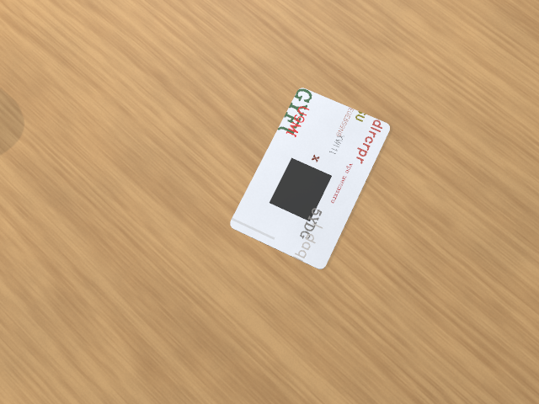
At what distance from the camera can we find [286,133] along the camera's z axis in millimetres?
338

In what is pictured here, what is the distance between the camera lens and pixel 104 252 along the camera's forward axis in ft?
1.078

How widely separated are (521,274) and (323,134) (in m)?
0.122

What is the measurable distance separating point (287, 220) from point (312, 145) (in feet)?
0.141

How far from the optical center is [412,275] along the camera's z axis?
0.316 meters

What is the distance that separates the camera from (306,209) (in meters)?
0.327

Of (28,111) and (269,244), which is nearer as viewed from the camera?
(269,244)

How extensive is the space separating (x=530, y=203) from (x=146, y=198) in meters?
0.197

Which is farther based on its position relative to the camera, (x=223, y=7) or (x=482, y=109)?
(x=223, y=7)

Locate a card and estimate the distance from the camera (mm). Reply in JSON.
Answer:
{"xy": [310, 178], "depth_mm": 331}

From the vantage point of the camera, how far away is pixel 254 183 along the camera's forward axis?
13.07 inches

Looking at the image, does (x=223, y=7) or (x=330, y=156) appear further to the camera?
(x=223, y=7)

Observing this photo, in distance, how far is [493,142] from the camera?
0.330m

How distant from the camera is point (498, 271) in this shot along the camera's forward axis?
1.028 feet

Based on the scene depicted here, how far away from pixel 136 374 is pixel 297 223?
0.359 ft

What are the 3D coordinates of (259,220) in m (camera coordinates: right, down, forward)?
(-0.005, 0.009, 0.327)

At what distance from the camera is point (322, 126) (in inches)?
13.29

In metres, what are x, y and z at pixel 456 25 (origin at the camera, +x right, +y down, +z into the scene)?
(0.102, -0.097, 0.348)
